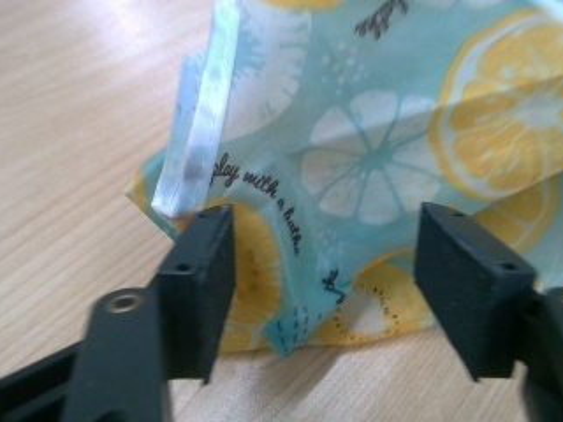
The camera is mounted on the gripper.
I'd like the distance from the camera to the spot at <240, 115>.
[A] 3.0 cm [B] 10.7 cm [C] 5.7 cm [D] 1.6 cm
[B]

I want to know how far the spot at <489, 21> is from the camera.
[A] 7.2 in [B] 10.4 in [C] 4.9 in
[C]

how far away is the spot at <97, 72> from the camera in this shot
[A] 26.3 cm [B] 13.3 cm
[A]

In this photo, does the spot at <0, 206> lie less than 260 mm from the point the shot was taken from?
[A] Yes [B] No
[A]

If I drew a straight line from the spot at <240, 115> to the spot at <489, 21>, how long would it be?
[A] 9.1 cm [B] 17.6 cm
[A]

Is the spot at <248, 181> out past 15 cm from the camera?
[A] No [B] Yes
[A]

